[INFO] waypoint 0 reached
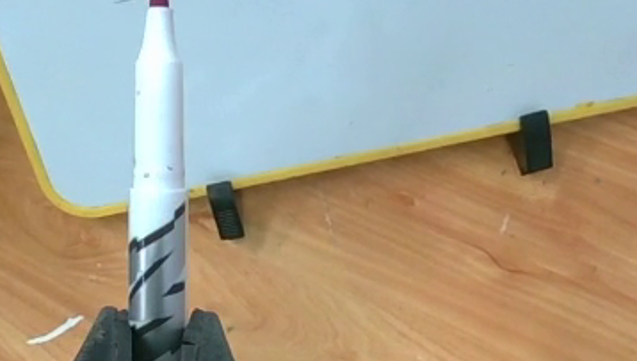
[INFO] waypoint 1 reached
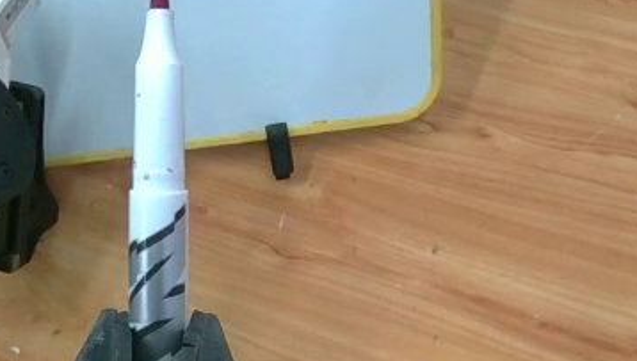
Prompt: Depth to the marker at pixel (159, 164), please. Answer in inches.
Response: 4.8 in

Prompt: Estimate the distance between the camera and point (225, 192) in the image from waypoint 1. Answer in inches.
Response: 18.9 in

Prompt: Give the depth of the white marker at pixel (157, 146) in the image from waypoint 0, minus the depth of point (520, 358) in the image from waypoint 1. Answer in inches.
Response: -12.1 in

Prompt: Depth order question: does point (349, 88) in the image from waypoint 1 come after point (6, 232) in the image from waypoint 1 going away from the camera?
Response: yes

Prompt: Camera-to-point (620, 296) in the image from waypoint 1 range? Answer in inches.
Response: 17.6 in

